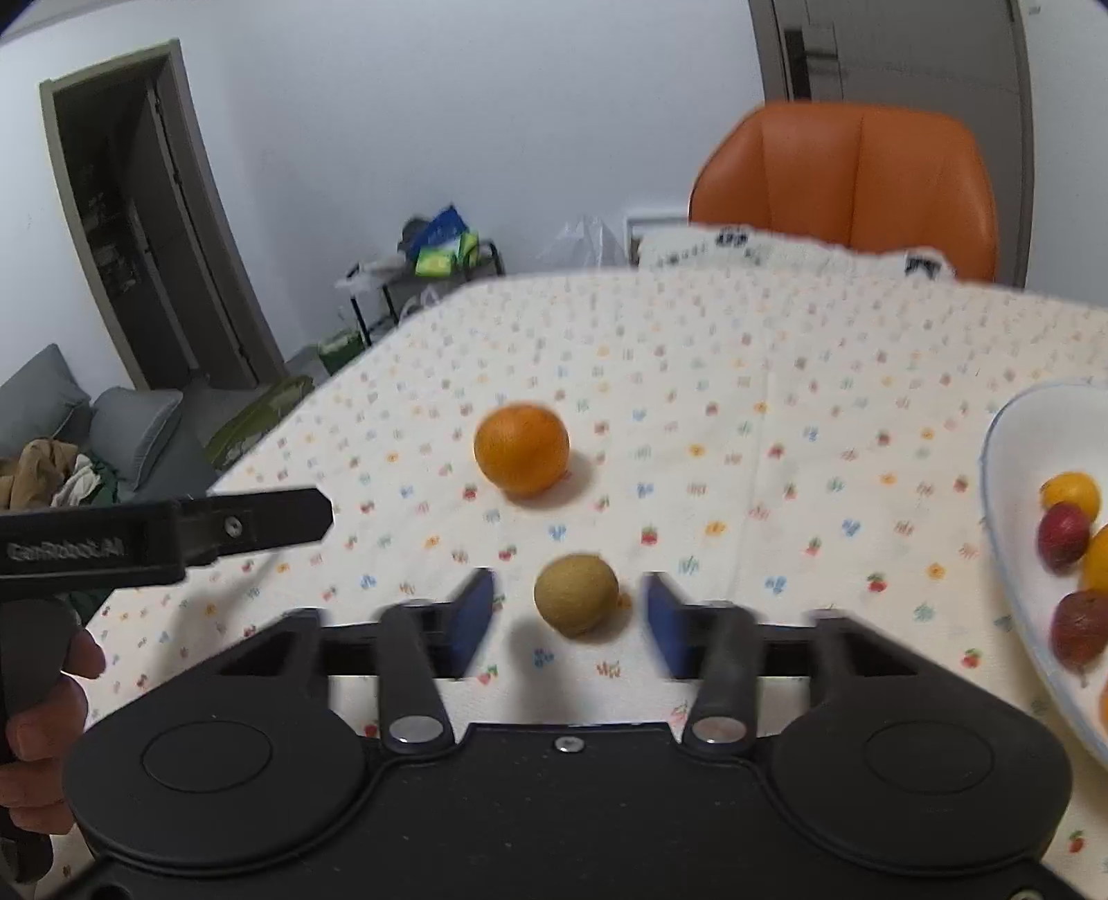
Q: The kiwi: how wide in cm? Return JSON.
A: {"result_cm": 2.8}
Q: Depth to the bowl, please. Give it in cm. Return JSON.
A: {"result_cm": 14.6}
